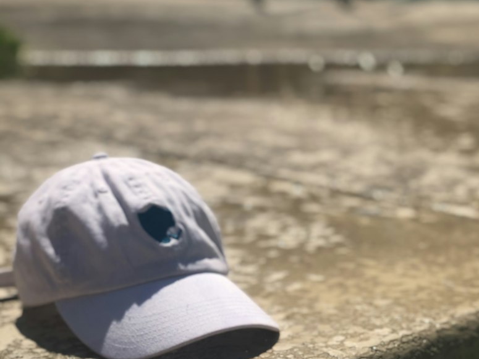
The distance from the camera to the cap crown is 133cm.
